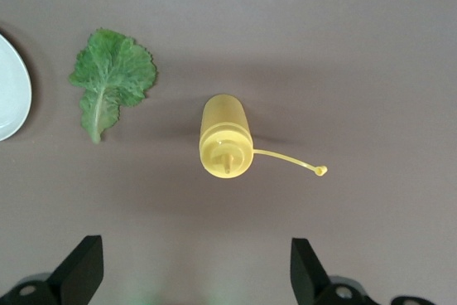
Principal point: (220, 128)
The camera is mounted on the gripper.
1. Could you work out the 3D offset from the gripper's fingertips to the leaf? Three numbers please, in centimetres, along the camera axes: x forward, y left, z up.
[31.8, 14.9, 15.0]
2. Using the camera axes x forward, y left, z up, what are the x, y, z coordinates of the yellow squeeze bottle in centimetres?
[35.9, -0.7, -1.7]
